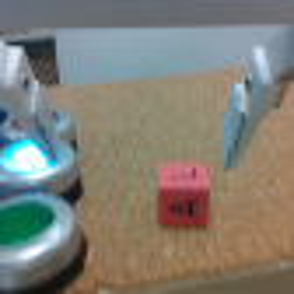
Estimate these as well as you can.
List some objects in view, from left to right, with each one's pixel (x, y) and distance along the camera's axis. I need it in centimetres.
- silver green button: [40, 232]; 24.3 cm
- red letter cube: [183, 201]; 25.9 cm

